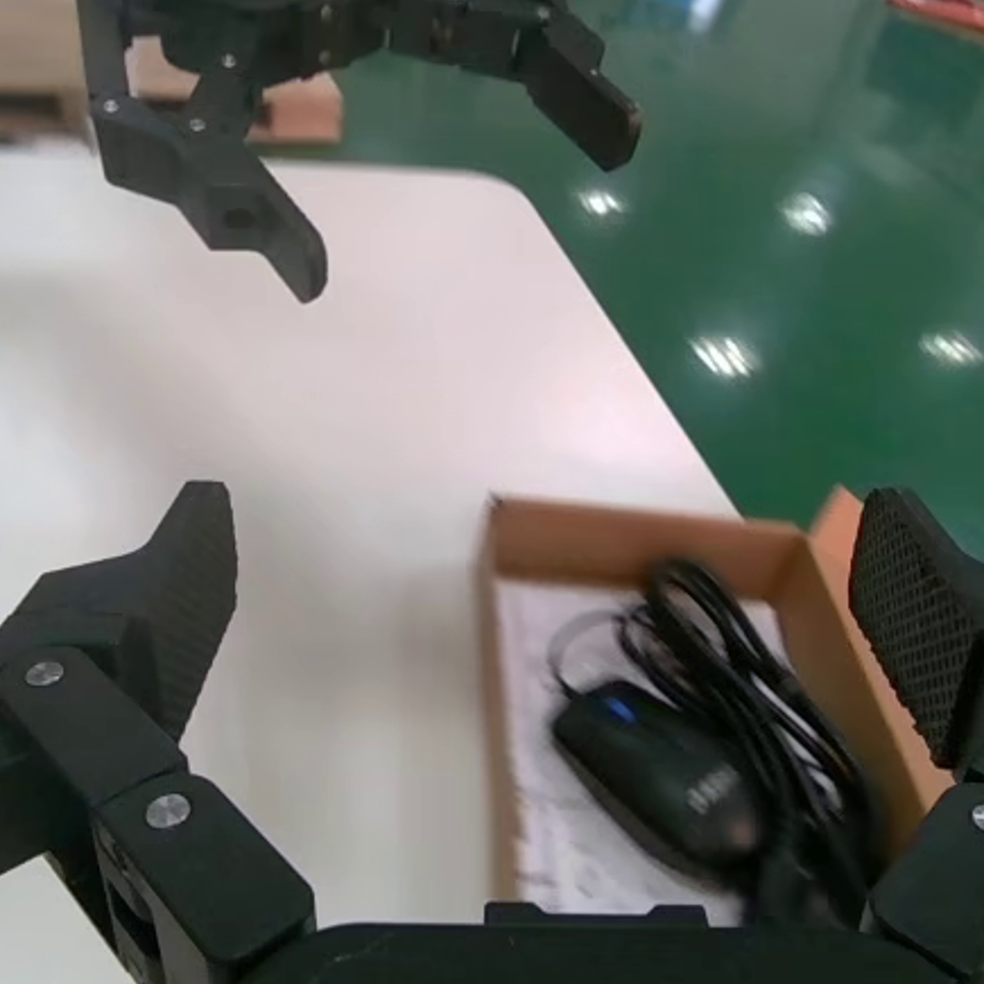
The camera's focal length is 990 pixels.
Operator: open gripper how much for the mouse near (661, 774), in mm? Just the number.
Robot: 56
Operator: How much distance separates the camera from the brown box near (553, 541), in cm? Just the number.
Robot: 52.3
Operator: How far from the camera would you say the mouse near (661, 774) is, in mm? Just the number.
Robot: 424
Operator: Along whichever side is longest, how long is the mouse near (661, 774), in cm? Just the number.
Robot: 10.1
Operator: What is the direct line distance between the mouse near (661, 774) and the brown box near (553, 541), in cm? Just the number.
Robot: 14.1
